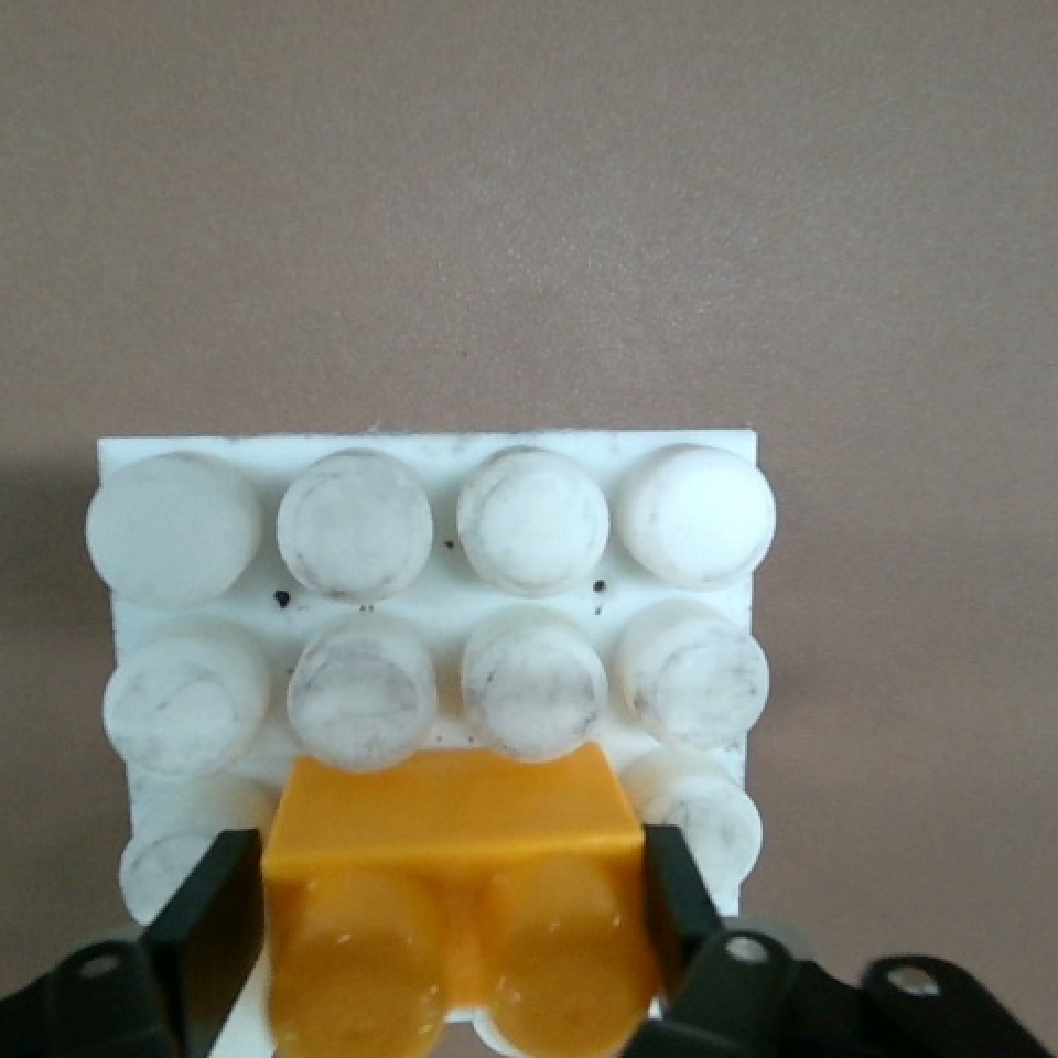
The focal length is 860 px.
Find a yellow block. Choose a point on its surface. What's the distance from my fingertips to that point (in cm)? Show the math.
Where the fingertips would meet: pixel (453, 861), depth ≈ 16.4 cm
Yellow block: pixel (457, 829), depth ≈ 14.0 cm
Ahead = object depth − fingertip depth = 14.0 − 16.4 = -2.4 cm
Right of the fingertips ≈ 0.2 cm
Down from the fingertips ≈ -1.4 cm
Distance = √(ahead² + right² + down²) = √((-2.4)² + 0.2² + (-1.4)²) = 2.8 cm
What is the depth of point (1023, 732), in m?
0.198
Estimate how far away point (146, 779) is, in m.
0.163
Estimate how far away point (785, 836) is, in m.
0.194
